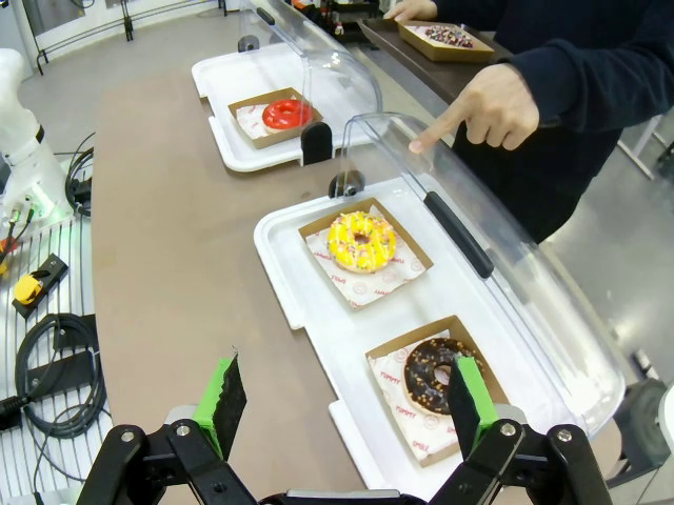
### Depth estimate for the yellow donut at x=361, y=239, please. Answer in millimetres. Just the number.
511

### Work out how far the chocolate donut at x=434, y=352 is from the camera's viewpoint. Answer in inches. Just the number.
16.6

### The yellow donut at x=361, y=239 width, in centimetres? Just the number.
9.1

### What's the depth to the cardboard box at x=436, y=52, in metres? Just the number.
0.531

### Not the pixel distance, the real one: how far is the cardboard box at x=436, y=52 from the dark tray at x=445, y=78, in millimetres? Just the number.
60

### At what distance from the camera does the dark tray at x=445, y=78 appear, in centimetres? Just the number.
51.5

